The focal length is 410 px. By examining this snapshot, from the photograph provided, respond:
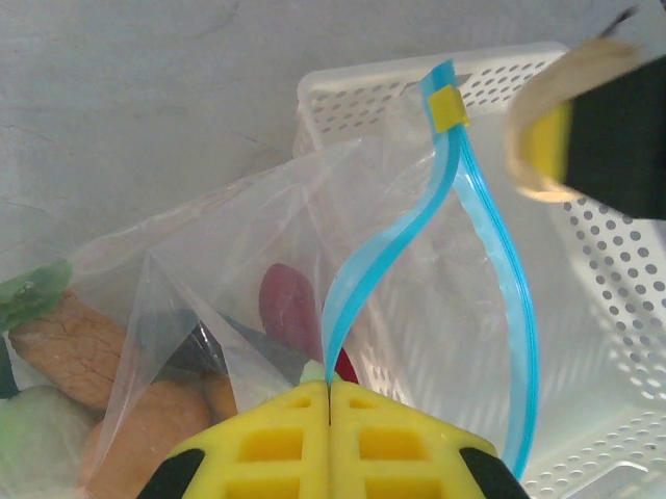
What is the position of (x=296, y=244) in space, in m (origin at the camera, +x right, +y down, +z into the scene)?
(-0.024, -0.005, 0.313)

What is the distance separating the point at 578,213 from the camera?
394 millimetres

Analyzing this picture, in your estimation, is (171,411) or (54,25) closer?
(171,411)

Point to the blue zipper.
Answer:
[445, 156]

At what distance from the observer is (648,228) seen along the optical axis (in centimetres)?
33.8

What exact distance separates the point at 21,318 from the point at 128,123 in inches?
6.34

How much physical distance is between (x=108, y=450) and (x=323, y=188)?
220 mm

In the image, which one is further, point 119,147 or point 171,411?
point 119,147

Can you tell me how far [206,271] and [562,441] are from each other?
12.86 inches

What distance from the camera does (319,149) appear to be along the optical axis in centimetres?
27.2

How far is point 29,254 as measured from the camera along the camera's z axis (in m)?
0.277

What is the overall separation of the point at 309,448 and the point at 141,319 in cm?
23.9

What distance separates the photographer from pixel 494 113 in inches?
16.37

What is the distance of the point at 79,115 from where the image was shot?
1.014ft

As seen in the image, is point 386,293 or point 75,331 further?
point 386,293

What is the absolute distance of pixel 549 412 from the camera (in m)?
0.348

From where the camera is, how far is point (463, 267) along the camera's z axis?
359 millimetres

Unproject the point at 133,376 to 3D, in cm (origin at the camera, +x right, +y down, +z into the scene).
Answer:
(-11.8, 7.7, 24.7)
